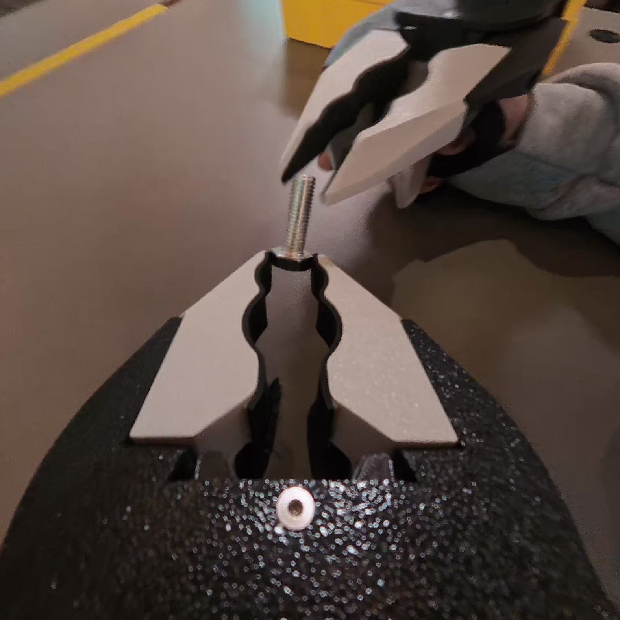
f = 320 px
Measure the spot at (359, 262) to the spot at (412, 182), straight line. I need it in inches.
2.8 inches
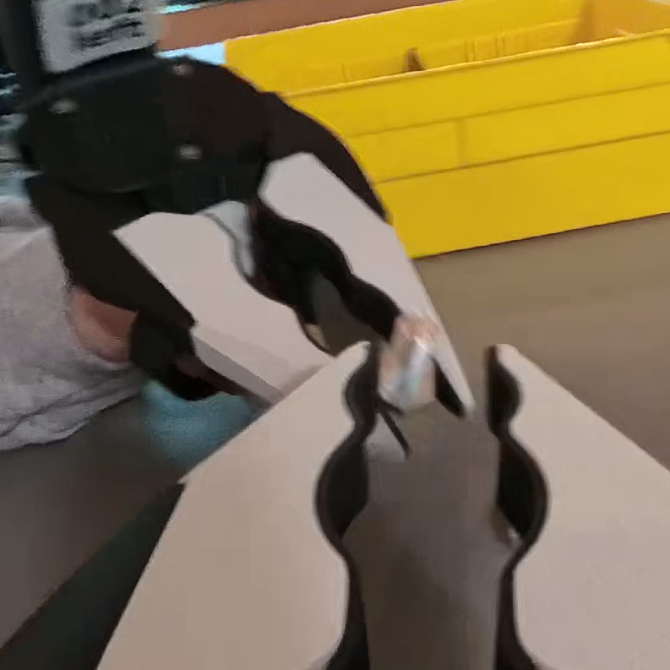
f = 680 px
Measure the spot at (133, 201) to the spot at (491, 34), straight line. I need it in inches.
15.7 inches
